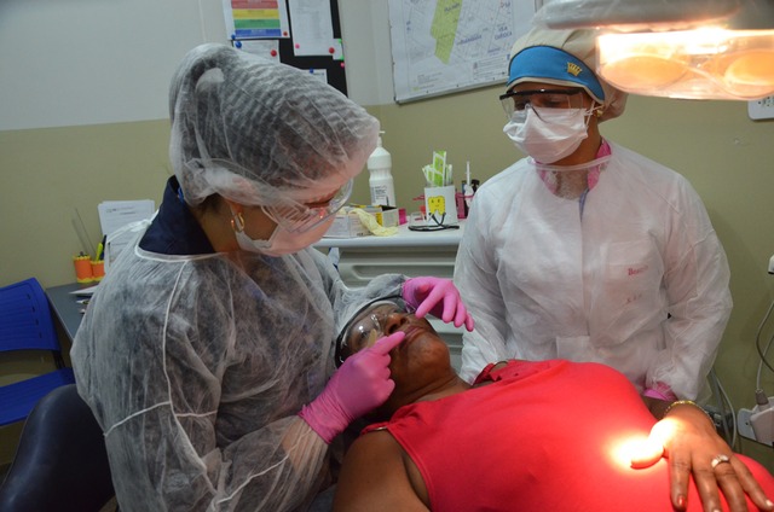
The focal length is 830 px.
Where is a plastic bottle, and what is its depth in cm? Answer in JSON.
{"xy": [381, 176], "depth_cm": 233.1}
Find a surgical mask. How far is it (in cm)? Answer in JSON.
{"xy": [278, 238], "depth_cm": 114.4}
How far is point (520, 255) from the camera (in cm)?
151.7
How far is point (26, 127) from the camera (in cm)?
231.2
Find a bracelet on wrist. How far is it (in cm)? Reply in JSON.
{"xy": [687, 403], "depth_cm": 132.3}
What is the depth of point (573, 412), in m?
1.26
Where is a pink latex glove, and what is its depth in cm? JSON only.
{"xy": [353, 389], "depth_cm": 123.5}
